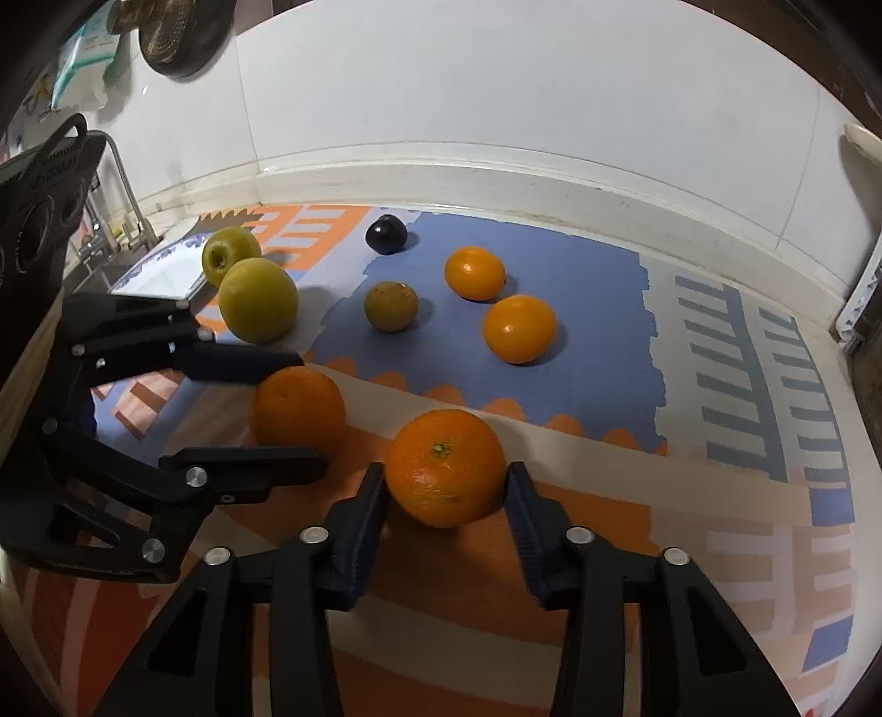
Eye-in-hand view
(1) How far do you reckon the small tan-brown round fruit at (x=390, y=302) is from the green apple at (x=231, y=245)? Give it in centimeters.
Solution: 14.1
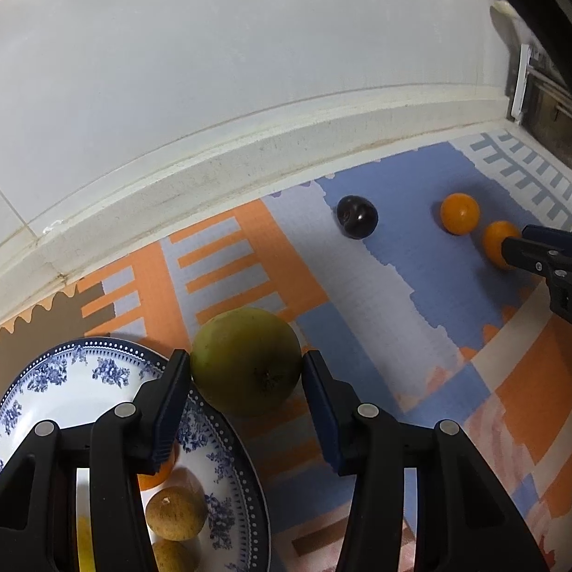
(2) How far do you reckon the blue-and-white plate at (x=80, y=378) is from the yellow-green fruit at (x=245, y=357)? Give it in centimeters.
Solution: 12.2
